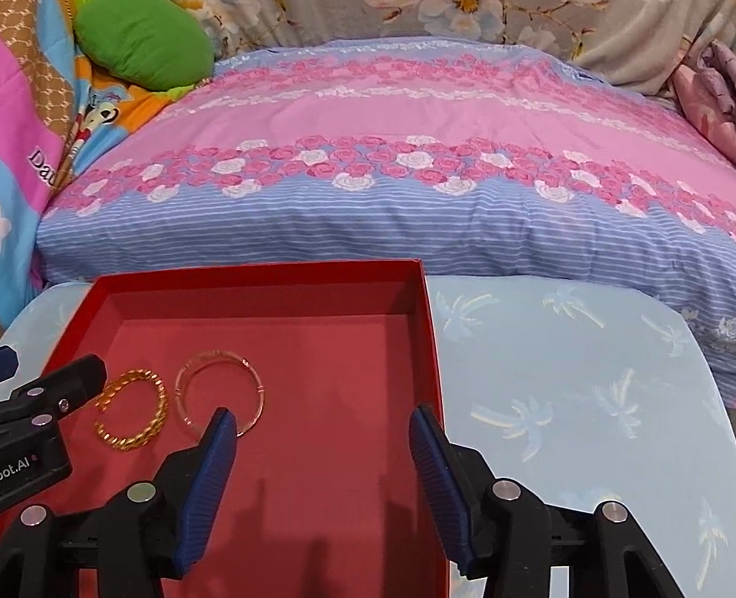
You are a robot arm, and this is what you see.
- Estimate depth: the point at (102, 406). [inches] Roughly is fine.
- Approximately 8 in
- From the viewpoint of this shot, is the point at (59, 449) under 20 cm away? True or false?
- True
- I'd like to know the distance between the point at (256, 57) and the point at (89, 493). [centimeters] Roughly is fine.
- Approximately 99 cm
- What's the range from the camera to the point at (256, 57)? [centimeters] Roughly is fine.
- Approximately 82 cm
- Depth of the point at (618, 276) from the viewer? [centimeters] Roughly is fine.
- Approximately 30 cm
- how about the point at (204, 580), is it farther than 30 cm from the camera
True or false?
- False
